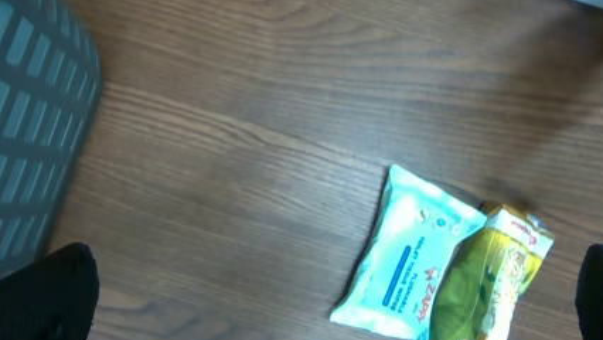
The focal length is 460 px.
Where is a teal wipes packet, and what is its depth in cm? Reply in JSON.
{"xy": [423, 221], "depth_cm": 37.3}
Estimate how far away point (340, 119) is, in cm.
41.1
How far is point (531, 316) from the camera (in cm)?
39.0
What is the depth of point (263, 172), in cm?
39.6
